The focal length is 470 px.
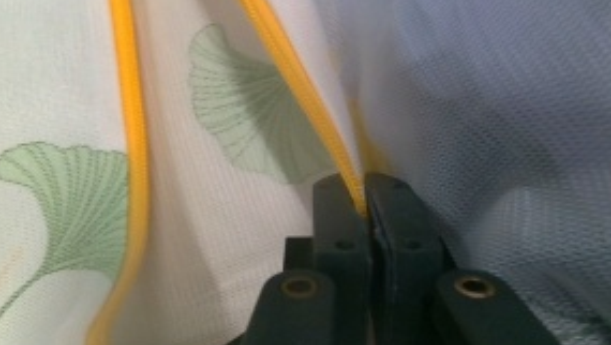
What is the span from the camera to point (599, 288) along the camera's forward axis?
6.8 cm

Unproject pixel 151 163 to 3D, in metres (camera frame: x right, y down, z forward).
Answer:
(-0.039, -0.002, 0.120)

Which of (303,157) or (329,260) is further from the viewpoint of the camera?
(303,157)

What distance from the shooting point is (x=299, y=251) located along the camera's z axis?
85 mm

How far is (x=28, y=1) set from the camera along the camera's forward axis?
13.1 centimetres

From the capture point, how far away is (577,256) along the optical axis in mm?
69

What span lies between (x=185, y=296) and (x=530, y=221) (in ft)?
0.251

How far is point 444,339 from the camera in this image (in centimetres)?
6.4

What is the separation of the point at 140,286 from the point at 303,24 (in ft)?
0.237

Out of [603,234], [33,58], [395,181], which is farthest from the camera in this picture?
[33,58]

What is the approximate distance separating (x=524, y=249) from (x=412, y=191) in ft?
0.084

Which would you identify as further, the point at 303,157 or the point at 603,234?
the point at 303,157

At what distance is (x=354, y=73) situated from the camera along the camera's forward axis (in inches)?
4.40

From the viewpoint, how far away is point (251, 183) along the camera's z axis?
116 millimetres

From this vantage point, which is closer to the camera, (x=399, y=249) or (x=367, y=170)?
(x=399, y=249)

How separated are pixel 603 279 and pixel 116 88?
0.380 feet

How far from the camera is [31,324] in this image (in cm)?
10.2

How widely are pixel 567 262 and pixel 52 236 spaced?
0.346ft

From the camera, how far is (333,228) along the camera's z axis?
3.29 inches

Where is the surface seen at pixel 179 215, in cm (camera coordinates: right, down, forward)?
(-3.1, 1.1, 11.5)

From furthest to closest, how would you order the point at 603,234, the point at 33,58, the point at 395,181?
the point at 33,58
the point at 395,181
the point at 603,234

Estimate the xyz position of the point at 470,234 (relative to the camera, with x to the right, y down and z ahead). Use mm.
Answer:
(31, 12, 86)
